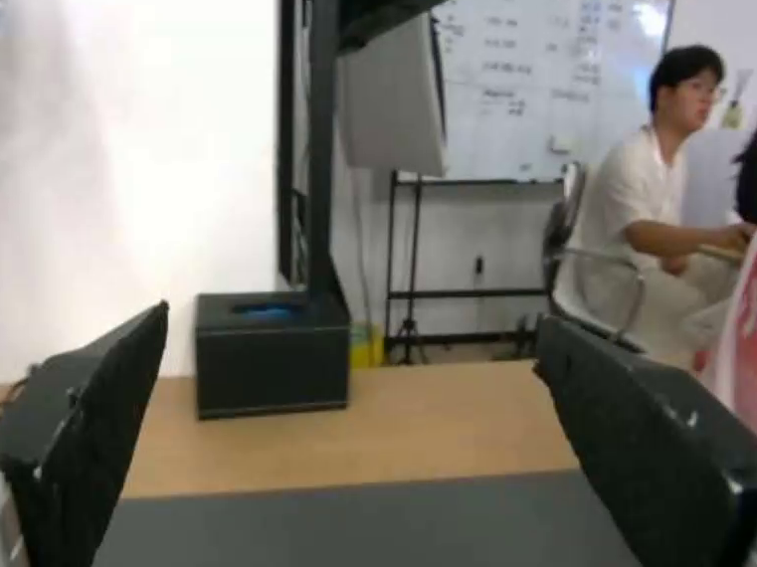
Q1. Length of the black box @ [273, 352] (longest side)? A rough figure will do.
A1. ~192 mm

